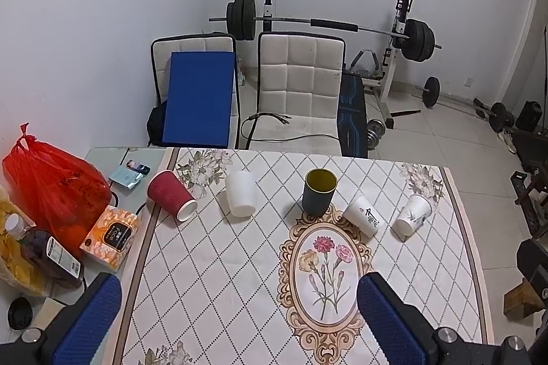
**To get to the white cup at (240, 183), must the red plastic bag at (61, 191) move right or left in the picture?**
Right.

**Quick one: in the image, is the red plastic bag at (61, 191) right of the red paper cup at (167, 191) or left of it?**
Left.

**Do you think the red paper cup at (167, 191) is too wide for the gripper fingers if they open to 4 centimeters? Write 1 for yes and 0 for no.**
1

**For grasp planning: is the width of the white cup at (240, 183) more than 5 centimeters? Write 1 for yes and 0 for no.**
1

